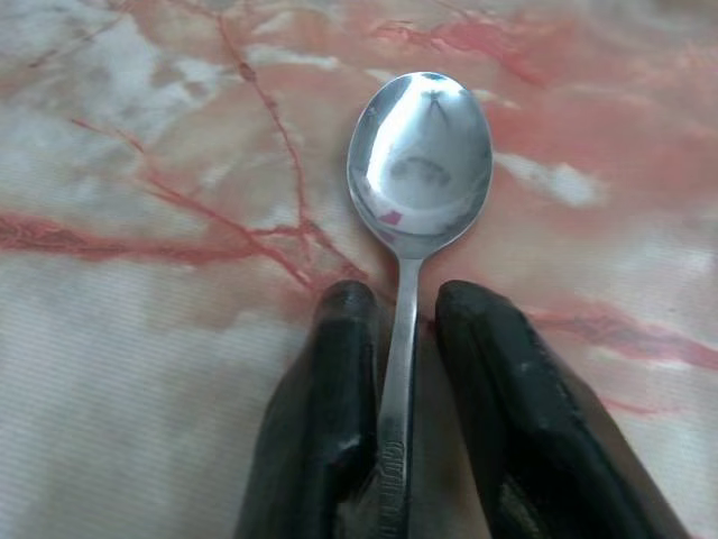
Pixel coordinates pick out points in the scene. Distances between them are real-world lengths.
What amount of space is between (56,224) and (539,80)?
0.159 m

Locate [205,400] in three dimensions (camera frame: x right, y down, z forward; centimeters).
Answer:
(-3.2, 2.8, 9.6)

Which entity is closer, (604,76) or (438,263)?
(438,263)

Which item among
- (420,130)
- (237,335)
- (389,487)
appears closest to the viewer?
(389,487)

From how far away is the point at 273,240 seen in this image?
0.118m

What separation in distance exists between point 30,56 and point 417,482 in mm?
186

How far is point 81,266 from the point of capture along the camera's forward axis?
0.114 m

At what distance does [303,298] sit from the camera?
110 millimetres

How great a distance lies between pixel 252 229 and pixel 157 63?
0.085m

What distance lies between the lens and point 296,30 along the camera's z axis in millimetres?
167

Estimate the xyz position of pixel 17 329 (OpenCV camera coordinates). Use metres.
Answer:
(-0.078, 0.014, 0.104)

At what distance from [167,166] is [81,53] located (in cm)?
6.8

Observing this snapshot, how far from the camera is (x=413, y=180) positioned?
12.8 centimetres

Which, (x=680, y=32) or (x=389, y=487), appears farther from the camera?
(x=680, y=32)

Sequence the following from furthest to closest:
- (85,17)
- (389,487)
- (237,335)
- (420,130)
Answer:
(85,17)
(420,130)
(237,335)
(389,487)

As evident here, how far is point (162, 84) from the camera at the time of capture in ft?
0.507

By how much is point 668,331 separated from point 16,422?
0.145 meters

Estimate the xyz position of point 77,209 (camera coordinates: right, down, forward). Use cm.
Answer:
(-7.7, -1.6, 12.5)

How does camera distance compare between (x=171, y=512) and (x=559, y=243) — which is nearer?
(x=171, y=512)

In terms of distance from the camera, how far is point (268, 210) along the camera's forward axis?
0.122 m

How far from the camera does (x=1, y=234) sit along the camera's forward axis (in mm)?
120

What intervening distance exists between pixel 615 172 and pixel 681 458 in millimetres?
80

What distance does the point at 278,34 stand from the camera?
0.166m
